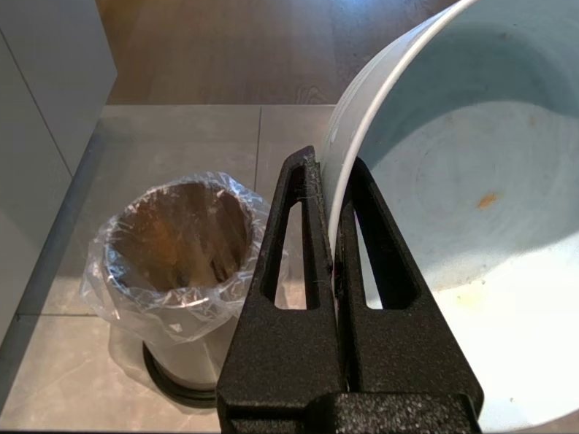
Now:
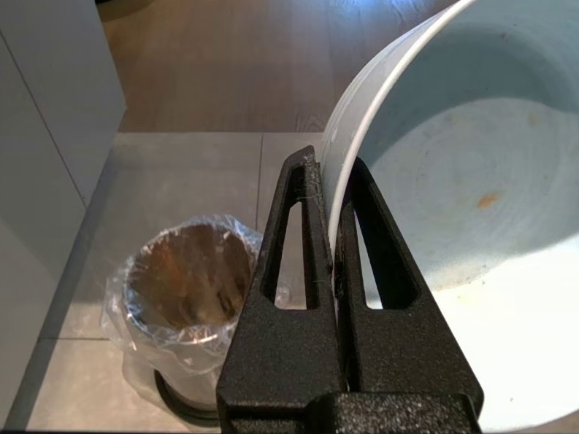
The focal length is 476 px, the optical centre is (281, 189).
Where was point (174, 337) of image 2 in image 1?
[159, 300]
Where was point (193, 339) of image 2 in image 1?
[180, 302]
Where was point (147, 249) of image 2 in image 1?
[132, 207]
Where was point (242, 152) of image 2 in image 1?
[240, 124]
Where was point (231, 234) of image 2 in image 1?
[225, 192]
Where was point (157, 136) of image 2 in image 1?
[150, 108]
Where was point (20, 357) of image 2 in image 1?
out of view
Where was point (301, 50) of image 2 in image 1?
[302, 24]
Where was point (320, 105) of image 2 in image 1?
[322, 77]
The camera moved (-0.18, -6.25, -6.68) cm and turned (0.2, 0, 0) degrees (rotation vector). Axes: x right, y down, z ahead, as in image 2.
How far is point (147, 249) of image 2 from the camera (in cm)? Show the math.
Match in image 1: (132, 207)
Lens distortion: small
Without the rotation = (132, 207) rotated by (-0.2, 0, 0) degrees = (132, 209)
Parallax in y = 209 - 249 = -40 px
Pixels from centre = 209 - 189 = 20 px
Depth = (focal length * move down - pixels from centre * move ahead) / parallax = (476 * (-6.25) - 20 * (-6.68)) / (-40) = (-2975 - (-133.6)) / (-40) = -2841.4 / (-40) = 71.0 cm
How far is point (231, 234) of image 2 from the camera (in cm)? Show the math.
Match in image 1: (225, 192)
Lens distortion: small
Without the rotation = (225, 192) rotated by (-0.2, 0, 0) degrees = (225, 194)
Parallax in y = 194 - 234 = -40 px
Pixels from centre = 194 - 189 = 5 px
Depth = (focal length * move down - pixels from centre * move ahead) / parallax = (476 * (-6.25) - 5 * (-6.68)) / (-40) = (-2975 - (-33.4)) / (-40) = -2941.6 / (-40) = 73.5 cm
